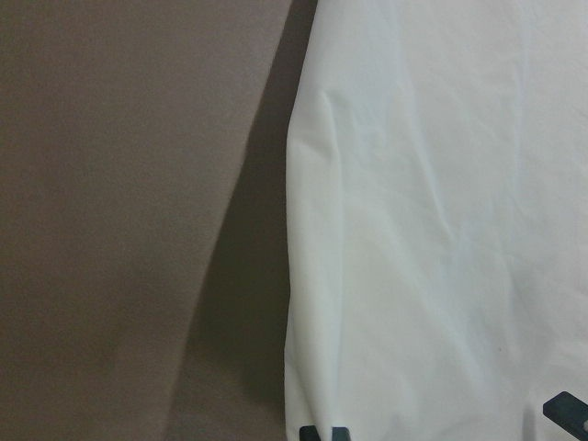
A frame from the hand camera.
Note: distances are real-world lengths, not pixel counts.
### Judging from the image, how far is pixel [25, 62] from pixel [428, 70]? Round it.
roughly 22 cm

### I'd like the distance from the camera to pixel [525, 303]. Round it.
Around 30 cm.

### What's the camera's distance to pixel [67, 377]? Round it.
The camera is 15 cm from pixel [67, 377].

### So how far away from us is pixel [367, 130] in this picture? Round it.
Around 23 cm.

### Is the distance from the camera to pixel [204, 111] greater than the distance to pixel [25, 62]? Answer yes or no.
Yes

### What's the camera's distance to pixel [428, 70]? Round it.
Around 27 cm.

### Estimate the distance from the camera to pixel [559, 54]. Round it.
Roughly 38 cm.

